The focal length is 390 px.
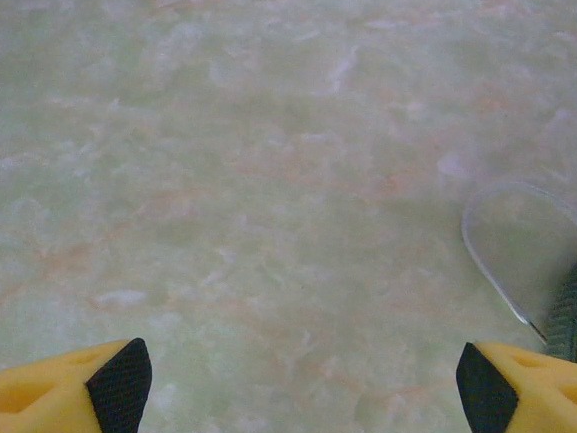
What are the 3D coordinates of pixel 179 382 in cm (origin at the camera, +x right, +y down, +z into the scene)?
(-6.1, 9.2, 22.0)

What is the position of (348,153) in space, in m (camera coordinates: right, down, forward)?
(0.039, -0.041, 0.253)

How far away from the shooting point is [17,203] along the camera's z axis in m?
0.253

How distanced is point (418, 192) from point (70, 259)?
0.716ft

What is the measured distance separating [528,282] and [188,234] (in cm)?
20.5

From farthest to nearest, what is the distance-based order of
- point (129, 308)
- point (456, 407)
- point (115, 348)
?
point (129, 308) → point (456, 407) → point (115, 348)

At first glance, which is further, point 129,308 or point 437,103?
point 437,103

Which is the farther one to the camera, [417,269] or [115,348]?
[417,269]

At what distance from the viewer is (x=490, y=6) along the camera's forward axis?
281 mm

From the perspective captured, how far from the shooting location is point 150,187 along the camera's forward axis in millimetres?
252

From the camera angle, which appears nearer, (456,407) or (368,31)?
(456,407)

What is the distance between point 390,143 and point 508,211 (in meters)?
0.084

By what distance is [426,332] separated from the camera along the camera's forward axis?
0.221 metres

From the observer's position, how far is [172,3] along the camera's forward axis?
29.2 cm

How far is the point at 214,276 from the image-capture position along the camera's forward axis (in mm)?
235

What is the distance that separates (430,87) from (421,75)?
0.011m

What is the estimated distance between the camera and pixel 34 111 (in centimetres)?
27.1

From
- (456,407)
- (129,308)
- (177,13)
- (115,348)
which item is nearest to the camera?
(115,348)

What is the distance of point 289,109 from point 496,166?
14.0 centimetres

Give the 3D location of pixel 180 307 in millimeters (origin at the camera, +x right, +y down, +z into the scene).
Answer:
(-63, 53, 231)

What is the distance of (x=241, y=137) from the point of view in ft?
0.851

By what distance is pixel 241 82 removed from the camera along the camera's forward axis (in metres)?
0.271

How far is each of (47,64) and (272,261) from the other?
0.708 ft
